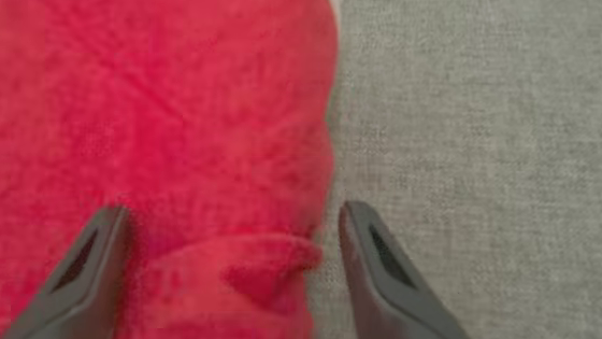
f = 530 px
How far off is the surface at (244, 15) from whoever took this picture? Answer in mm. Its depth is about 115mm.
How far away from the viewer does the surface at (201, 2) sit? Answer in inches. About 4.6in.
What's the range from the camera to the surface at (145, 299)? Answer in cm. The depth is 9.3cm.
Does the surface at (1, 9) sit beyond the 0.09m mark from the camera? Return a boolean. true
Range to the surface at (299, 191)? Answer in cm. About 10.6cm.
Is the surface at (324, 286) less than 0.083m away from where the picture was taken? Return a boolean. false
